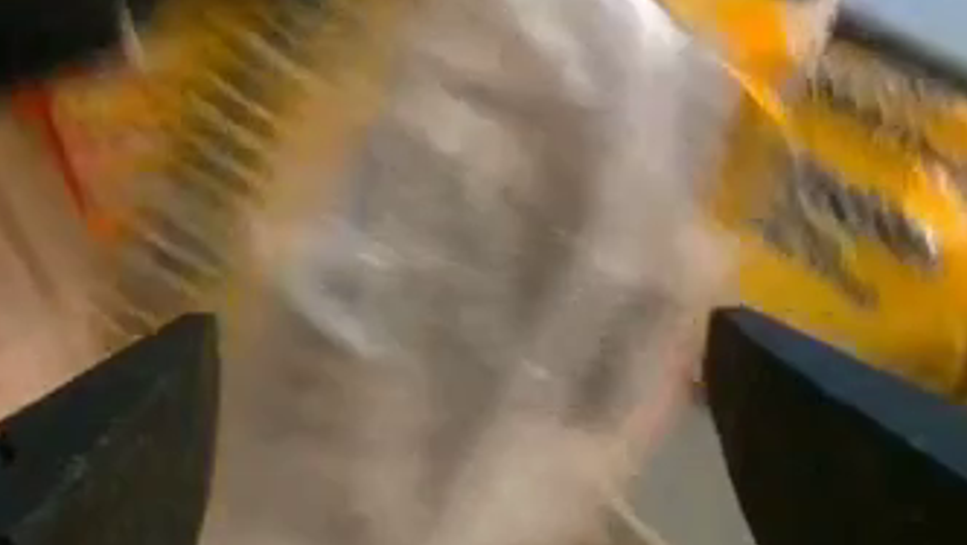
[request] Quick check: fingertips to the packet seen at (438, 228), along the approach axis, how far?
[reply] Approximately 2.6 centimetres.
